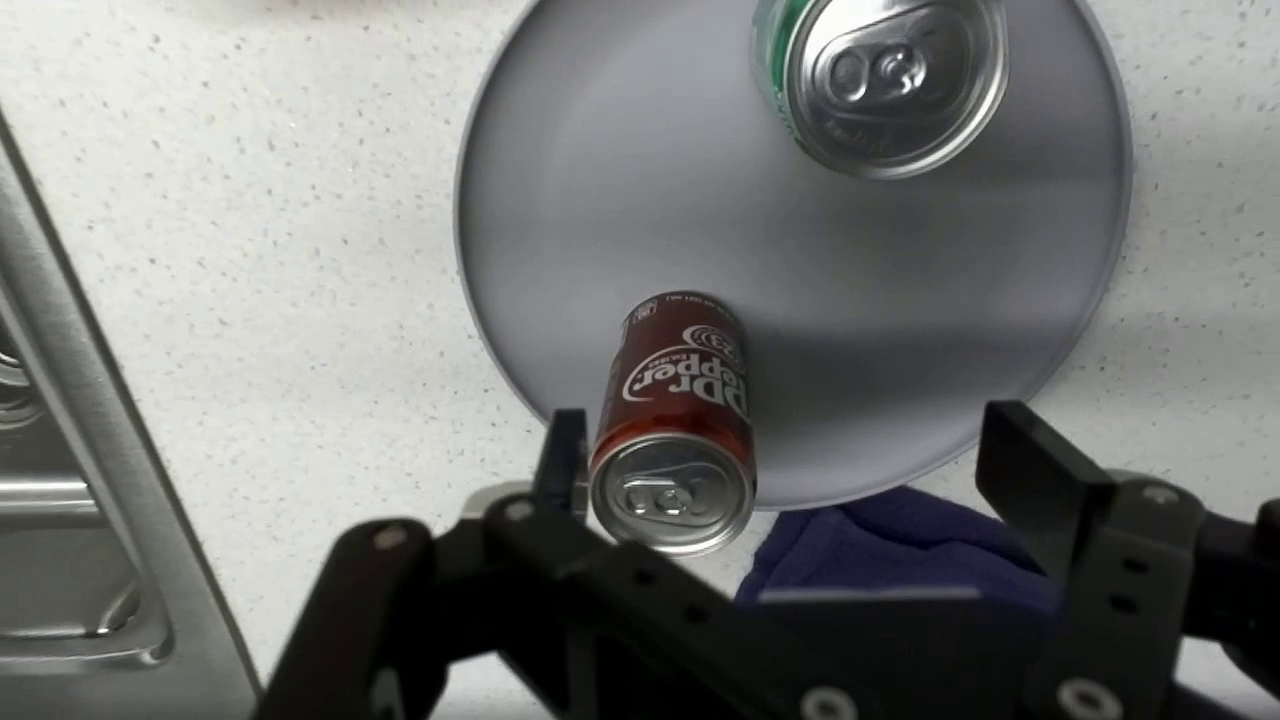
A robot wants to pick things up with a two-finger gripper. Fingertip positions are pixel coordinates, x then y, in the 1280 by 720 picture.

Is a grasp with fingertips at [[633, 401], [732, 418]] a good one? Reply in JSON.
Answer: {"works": false, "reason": "too_narrow"}

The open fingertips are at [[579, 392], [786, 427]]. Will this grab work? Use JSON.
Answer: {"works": true}

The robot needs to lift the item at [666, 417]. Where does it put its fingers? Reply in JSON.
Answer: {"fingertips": [[578, 436], [782, 439]]}

